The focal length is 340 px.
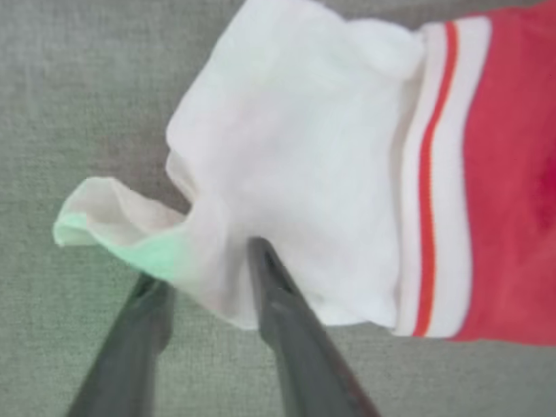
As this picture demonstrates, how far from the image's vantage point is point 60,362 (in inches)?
4.69

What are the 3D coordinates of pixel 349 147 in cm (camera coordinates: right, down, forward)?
(2.2, -1.9, 11.0)

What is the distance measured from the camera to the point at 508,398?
0.185 meters

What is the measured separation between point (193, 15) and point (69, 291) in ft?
0.347

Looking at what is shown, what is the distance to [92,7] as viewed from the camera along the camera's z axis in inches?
3.67

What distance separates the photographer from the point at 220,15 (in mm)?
104

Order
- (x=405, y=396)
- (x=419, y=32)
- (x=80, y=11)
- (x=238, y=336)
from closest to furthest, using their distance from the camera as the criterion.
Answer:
1. (x=80, y=11)
2. (x=419, y=32)
3. (x=238, y=336)
4. (x=405, y=396)

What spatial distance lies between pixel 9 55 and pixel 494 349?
0.752 feet

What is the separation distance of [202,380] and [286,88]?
119 millimetres

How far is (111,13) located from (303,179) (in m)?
0.080

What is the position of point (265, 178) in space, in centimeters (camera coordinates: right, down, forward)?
(-0.4, -0.9, 10.0)

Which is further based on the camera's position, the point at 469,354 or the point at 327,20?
the point at 469,354

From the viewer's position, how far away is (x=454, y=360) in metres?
0.167

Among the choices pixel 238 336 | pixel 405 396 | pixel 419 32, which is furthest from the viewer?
pixel 405 396

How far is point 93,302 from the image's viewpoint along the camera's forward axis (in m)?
0.115

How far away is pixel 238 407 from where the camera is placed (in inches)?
5.79

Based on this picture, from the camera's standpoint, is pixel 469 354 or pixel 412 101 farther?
pixel 469 354

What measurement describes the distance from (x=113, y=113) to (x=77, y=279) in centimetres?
6.1

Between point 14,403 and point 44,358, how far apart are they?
2.8cm

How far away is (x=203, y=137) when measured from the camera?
9.7 cm

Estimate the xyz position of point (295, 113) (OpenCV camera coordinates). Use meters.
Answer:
(0.005, -0.030, 0.106)

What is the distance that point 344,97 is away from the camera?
0.350ft
